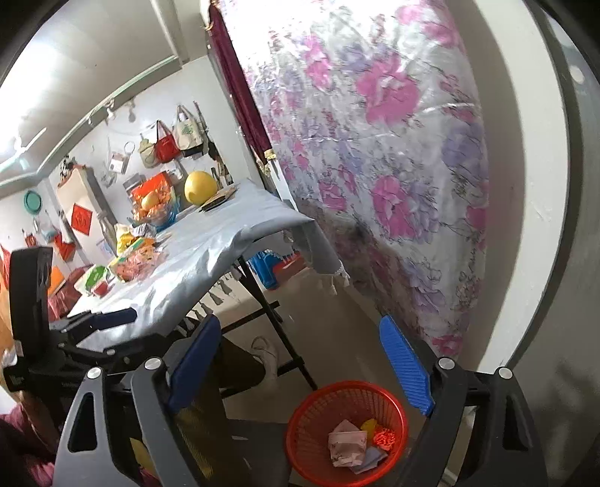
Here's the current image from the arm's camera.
(1) So is point [142, 318] further from the camera than 8 inches, would you say?
A) No
B) Yes
Solution: B
(2) the depth at point [192, 145]?
A) 150.5 inches
B) 85.7 inches
Solution: B
(3) Which is closest to the camera between point [120, 190] and point [243, 63]?
A) point [120, 190]
B) point [243, 63]
Solution: B
(4) What's the camera's distance to point [357, 279]?
A) 6.3 inches
B) 55.6 inches
C) 13.0 inches
D) 26.9 inches
Solution: D
(5) From this vantage point, how far off is point [262, 411]?
A) 16.3 inches
B) 29.8 inches
Solution: B
(6) How far off is point [200, 251] from whoever took this picture?
A) 21.0 inches
B) 11.8 inches
C) 67.4 inches
D) 37.7 inches
Solution: B
